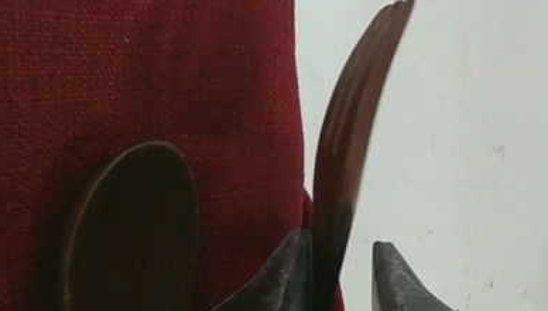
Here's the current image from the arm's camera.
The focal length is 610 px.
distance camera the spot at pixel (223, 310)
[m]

about 0.099 metres

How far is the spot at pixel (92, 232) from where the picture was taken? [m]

about 0.108 metres

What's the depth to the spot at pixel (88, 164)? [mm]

about 110 millimetres

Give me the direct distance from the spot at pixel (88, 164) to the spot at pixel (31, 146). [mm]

about 11 millimetres

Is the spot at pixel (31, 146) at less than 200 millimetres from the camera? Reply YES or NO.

YES

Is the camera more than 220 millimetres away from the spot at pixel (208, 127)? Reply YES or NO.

NO

